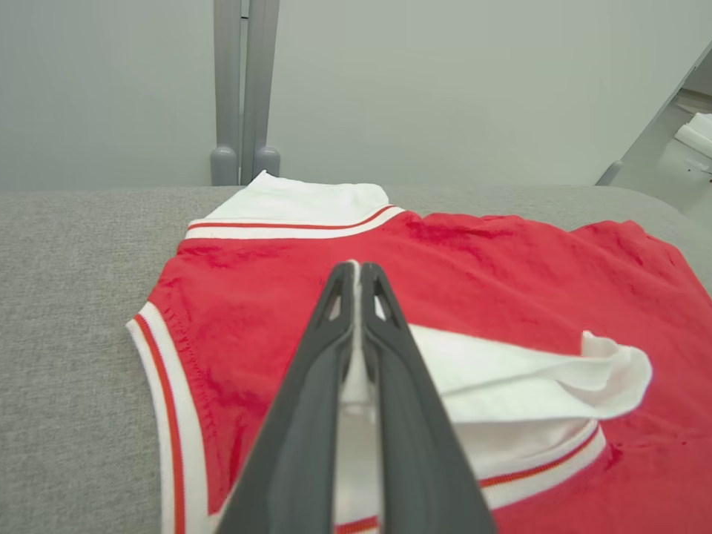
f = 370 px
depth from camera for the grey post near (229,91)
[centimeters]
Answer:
49.7 cm from the camera.
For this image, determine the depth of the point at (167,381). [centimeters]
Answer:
The point at (167,381) sits about 15.5 cm away.
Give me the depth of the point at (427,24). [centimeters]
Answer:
Depth: 52.5 cm.
